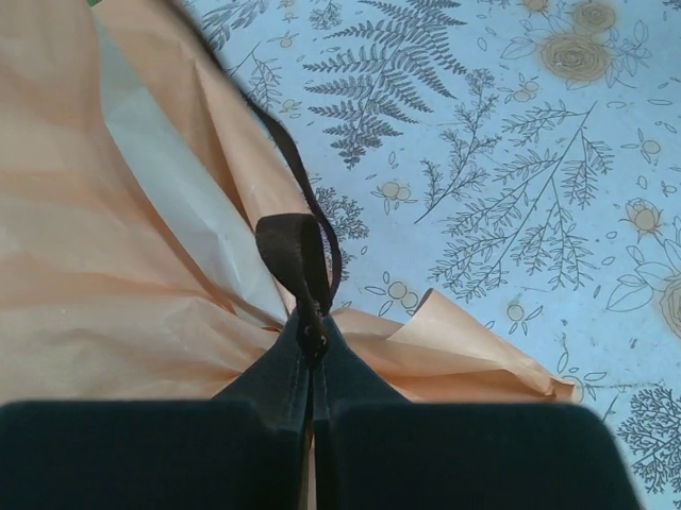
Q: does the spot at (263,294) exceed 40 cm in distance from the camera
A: No.
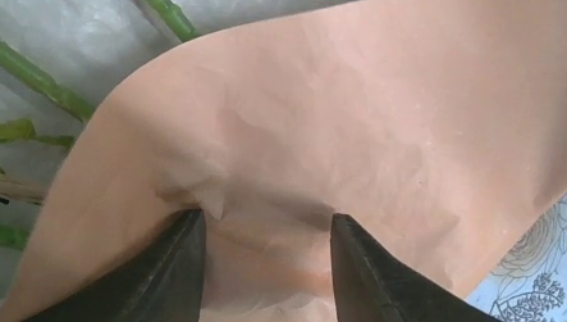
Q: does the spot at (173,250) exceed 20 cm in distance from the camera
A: No.
